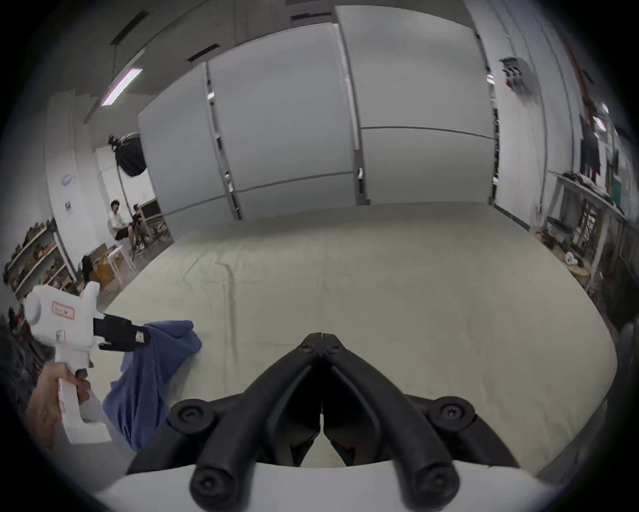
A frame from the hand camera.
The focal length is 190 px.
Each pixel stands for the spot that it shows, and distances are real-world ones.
[INFO] Euclidean distance pixel <259, 215> to pixel <434, 318>: 1.45 meters
[INFO] farther object (pixel <259, 215> | pixel <354, 275>): Pixel <259, 215>
[INFO] depth to pixel <434, 318>: 0.33 meters
[INFO] lens-to-pixel <454, 273> distance: 0.42 meters
[INFO] sensor-to-pixel <360, 349> distance: 0.32 meters
[INFO] pixel <171, 241> range from camera: 2.72 meters
